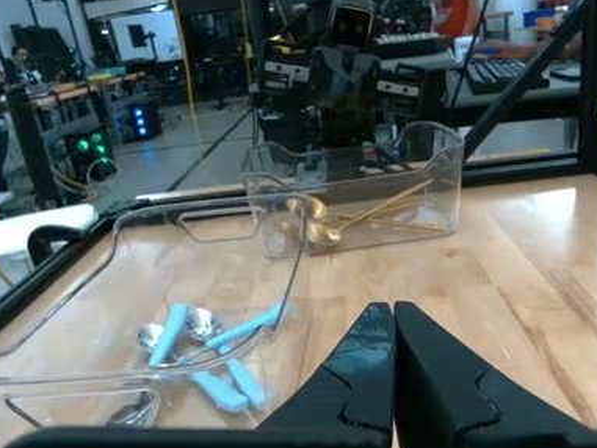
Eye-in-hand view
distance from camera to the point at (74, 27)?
4920 millimeters

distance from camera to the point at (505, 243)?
549 millimeters

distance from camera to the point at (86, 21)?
4921 millimeters

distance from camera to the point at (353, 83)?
527 millimeters

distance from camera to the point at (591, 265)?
472 millimeters

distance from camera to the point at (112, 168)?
4791 millimeters

